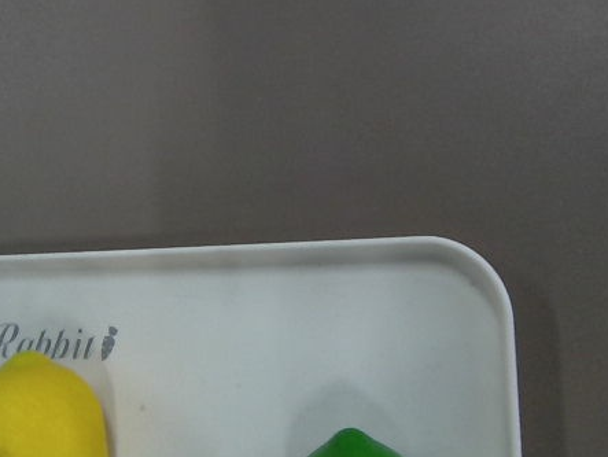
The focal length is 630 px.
depth of the spot at x=205, y=338 (metres) ... 0.308
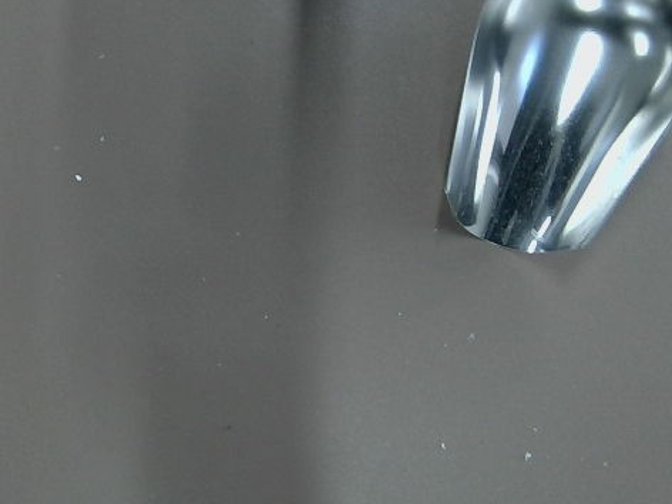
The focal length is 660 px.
depth of the spot at x=439, y=266 (metres) ... 0.329
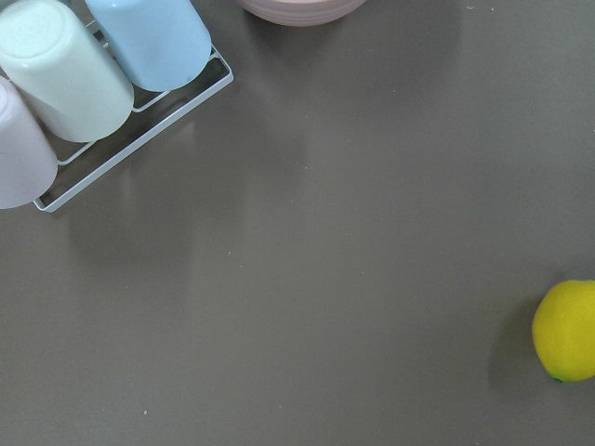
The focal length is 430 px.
depth of the spot at x=385, y=23 (metres) ... 0.443
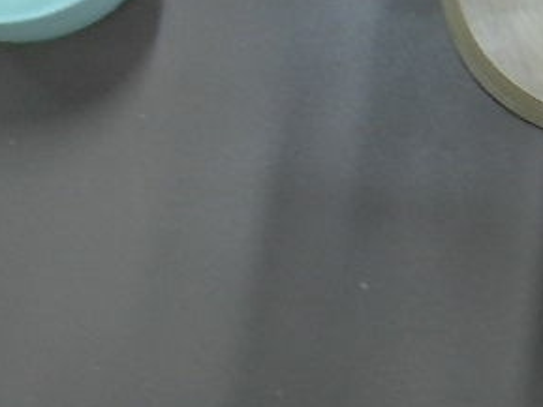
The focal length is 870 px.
depth of the spot at x=483, y=141 (metres) ... 0.383
